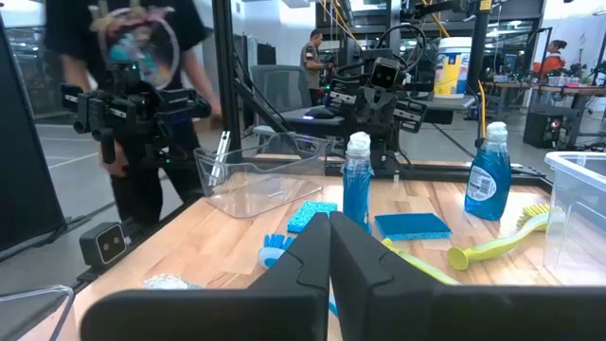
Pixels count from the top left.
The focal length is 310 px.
Operator: After a 83 centimetres push forward along its pointing axis, is the end effector still shy of the dark blue sponge at (x=404, y=226)?
[A] Yes
[B] No
Robot: [B]
Operator: After a 10 centimetres push forward along its pointing axis, is the end effector still shy of the plastic-wrapped white cap at (x=358, y=146)?
[A] Yes
[B] No
Robot: [A]
Operator: For alignment with the dark blue sponge at (x=404, y=226), would you move the gripper left or right?
[A] right
[B] left
Robot: [A]
Operator: Up-down offset from the TCP line to the dark blue sponge at (x=404, y=226), per the wrist camera?
[A] 20.1 centimetres down
[B] 20.1 centimetres up
Robot: [A]
Operator: For alignment with the plastic-wrapped white cap at (x=358, y=146), what lateral step should the arm take?
[A] 4.9 centimetres to the right
[B] 4.9 centimetres to the left
Robot: [A]
